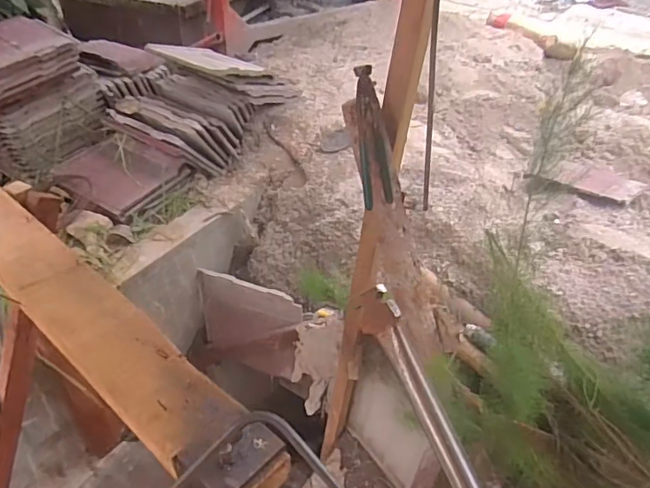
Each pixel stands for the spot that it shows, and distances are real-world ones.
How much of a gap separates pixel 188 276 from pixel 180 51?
2.484ft

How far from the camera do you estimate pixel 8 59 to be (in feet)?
4.926

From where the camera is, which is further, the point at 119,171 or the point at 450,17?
the point at 450,17

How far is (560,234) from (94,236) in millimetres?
1358

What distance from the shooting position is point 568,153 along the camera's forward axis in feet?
6.424

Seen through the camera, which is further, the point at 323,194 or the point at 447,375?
the point at 323,194

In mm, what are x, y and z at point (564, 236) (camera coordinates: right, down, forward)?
(660, -21, 1420)

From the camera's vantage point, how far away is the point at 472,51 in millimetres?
2344

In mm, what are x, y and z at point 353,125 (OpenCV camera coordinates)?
(43, -183, 788)

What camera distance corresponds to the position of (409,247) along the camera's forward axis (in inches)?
35.60

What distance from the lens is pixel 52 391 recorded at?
142.5 cm

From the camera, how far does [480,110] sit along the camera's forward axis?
6.906ft

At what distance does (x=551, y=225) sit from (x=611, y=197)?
0.806 ft

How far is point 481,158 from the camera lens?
1.818 meters

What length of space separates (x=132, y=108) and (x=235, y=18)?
754 millimetres

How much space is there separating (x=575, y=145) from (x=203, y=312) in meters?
1.530

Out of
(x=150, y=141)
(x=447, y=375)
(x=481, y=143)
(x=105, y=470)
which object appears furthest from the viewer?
(x=481, y=143)

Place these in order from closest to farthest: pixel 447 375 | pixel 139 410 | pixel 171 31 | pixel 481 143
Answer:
pixel 139 410, pixel 447 375, pixel 481 143, pixel 171 31

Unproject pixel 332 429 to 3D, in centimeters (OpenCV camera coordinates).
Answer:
(2.2, 53.9, 148.1)

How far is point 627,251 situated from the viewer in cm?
128.4

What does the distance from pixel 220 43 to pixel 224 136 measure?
58.8 cm

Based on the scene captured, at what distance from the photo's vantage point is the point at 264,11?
7.781 feet

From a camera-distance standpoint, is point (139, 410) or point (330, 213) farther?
point (330, 213)
